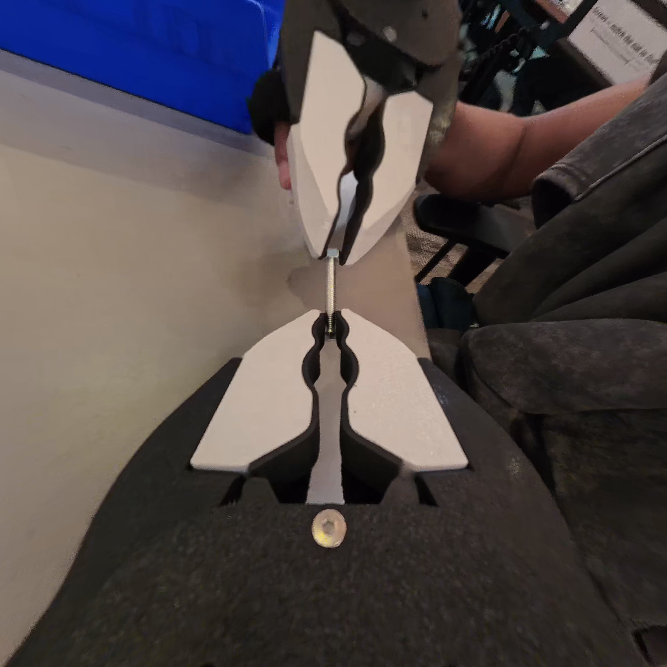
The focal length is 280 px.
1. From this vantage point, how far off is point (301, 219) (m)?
Roughly 0.134 m.
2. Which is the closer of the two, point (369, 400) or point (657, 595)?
Point (369, 400).
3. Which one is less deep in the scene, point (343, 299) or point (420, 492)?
Point (420, 492).
